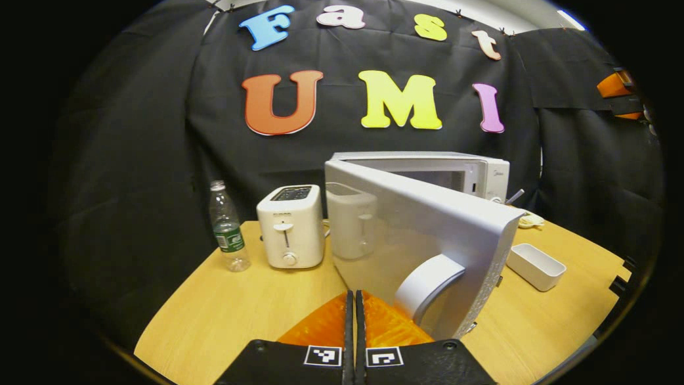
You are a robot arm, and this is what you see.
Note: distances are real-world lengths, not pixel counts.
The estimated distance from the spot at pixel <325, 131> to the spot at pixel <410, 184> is 61.2 cm.
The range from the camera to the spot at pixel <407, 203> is 15.2 cm.
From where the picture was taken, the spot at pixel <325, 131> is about 71.7 cm away.
